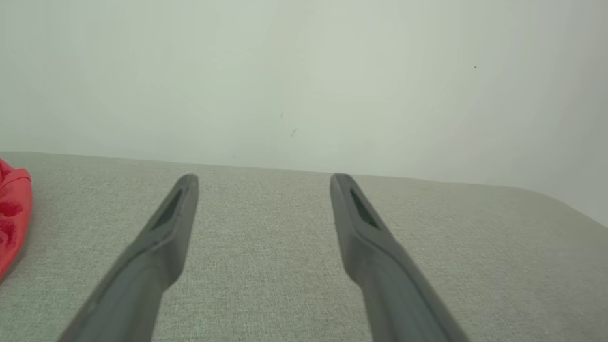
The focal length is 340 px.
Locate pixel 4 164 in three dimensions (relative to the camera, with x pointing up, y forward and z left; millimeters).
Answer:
(5, 280, 284)

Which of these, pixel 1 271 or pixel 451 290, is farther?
pixel 451 290

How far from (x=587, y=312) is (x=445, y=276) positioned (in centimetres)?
13.6

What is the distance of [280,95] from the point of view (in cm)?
65.3

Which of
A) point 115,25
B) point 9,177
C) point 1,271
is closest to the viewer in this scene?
point 1,271

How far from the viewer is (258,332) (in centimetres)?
22.6

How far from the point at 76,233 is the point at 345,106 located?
55.1 centimetres

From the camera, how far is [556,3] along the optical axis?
0.737m

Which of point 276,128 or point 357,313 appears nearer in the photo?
point 357,313

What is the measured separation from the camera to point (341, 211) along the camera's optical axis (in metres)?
0.096

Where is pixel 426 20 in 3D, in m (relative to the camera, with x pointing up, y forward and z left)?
(0.296, 0.672, -0.237)

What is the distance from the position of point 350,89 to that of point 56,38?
54.5 cm

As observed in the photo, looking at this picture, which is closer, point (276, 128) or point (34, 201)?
point (34, 201)

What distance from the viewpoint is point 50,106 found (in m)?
0.540

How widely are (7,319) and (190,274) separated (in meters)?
0.117

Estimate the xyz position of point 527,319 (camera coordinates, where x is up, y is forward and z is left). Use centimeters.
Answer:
(-12.4, 30.5, -18.4)

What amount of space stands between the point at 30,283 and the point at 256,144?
49.9cm

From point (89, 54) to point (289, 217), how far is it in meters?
0.466

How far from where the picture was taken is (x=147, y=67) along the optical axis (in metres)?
0.561

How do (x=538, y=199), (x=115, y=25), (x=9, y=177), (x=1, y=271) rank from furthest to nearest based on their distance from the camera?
(x=538, y=199)
(x=115, y=25)
(x=9, y=177)
(x=1, y=271)

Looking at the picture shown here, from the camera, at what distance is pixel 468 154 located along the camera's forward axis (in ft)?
2.755

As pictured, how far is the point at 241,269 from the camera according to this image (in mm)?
269

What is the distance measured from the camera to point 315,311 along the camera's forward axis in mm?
252
